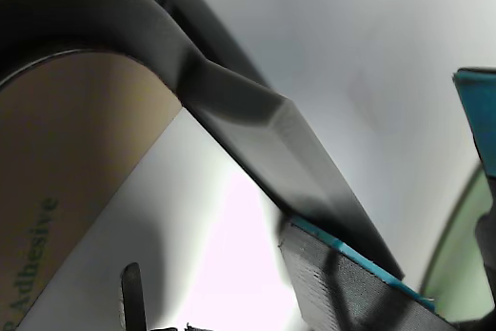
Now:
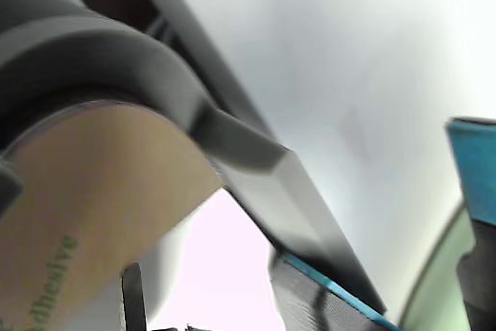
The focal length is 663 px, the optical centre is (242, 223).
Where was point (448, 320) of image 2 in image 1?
[470, 286]
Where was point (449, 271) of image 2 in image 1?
[468, 235]
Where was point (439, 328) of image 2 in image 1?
[461, 295]
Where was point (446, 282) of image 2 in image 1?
[467, 246]
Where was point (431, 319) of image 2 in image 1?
[453, 285]
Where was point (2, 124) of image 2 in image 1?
out of view
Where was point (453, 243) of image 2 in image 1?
[471, 208]
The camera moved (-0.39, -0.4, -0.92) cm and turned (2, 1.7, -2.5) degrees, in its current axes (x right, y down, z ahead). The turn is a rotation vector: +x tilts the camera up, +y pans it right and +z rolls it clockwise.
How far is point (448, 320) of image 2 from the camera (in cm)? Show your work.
Match in image 1: (470, 286)
Lens distortion: too large to triangulate
Estimated depth ≈ 54.2 cm
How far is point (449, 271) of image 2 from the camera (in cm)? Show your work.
Match in image 1: (468, 235)
Lens distortion: too large to triangulate
Estimated depth ≈ 54.0 cm
